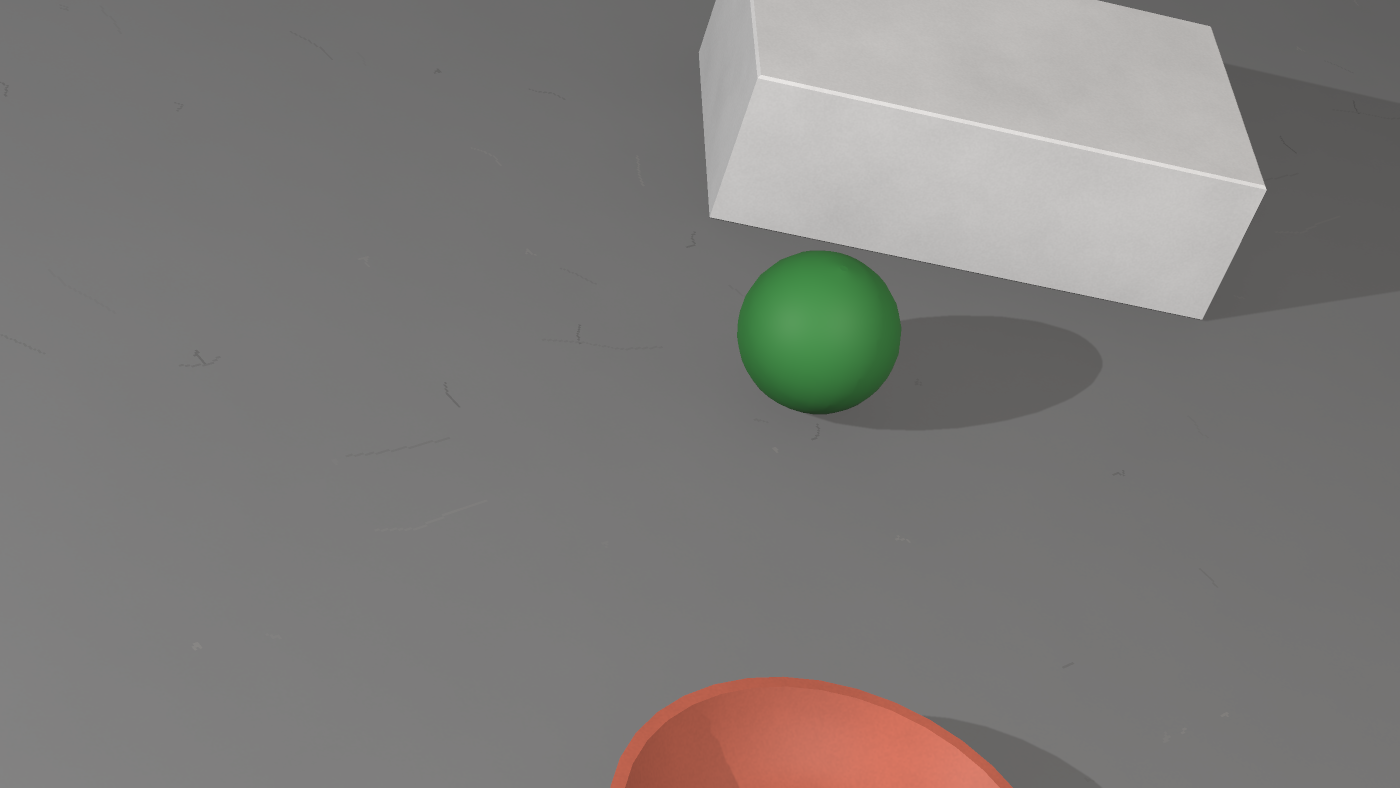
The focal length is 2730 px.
**If I'm looking through this camera, how far away is the point at (1254,132) (centimetres)? A rough figure will do.**
The camera is separated from the point at (1254,132) by 90 cm.

**What's the camera depth reading for the point at (1232,72) (centimetres)? A rough figure will do.**
Seen from the camera, the point at (1232,72) lies at a depth of 93 cm.

**Depth reading at the ball at (819,332) (centimetres)? A rough figure will do.**
In this image, the depth of the ball at (819,332) is roughly 69 cm.

**What is the direct line distance between the ball at (819,332) and the box at (985,139) (centimetres)? A rough figure will do.**
A string stretched from the ball at (819,332) to the box at (985,139) would measure 10 cm.

